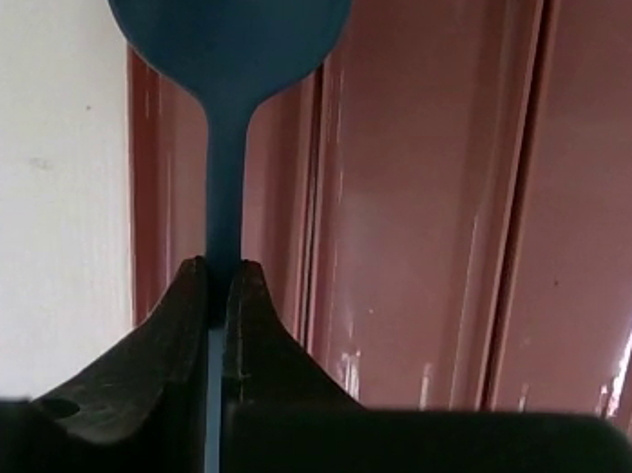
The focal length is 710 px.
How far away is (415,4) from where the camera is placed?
0.17 metres

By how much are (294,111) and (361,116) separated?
0.058ft

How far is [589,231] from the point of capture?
19.0cm

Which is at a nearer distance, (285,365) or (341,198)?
(285,365)

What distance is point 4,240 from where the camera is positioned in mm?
215

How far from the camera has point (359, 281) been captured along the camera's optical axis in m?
0.20

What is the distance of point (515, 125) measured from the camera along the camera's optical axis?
18.1 cm

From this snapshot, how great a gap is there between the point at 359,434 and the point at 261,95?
10.0cm

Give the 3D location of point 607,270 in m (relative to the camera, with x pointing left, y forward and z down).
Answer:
(-0.076, 0.194, 0.009)

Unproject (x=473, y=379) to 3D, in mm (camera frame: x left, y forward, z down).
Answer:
(-45, 212, 41)

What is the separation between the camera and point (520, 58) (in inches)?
6.87

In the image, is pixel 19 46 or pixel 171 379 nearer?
pixel 171 379

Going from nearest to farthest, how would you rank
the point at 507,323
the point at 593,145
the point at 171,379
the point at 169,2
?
the point at 171,379 < the point at 169,2 < the point at 593,145 < the point at 507,323

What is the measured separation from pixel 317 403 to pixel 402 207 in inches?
4.73

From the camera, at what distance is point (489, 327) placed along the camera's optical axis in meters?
0.20

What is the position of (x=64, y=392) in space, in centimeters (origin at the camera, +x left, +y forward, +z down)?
(2.9, 8.1, 1.8)

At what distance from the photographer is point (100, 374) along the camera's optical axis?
0.09m

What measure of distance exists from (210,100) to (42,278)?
12.1 cm

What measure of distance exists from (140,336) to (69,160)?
11.7 centimetres

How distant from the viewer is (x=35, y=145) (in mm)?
201

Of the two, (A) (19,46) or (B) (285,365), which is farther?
(A) (19,46)

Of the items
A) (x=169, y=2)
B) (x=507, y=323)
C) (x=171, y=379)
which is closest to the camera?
(x=171, y=379)

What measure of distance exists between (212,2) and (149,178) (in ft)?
0.26
